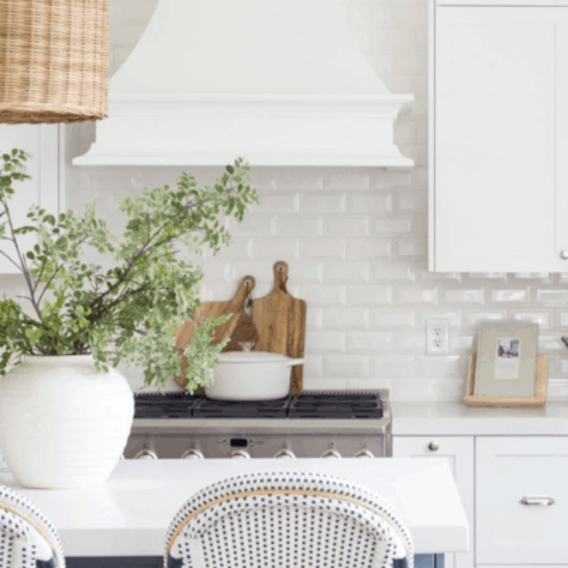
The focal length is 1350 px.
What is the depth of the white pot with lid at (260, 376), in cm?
422.3
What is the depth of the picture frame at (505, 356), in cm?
456.6
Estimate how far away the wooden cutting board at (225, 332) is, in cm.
462.5
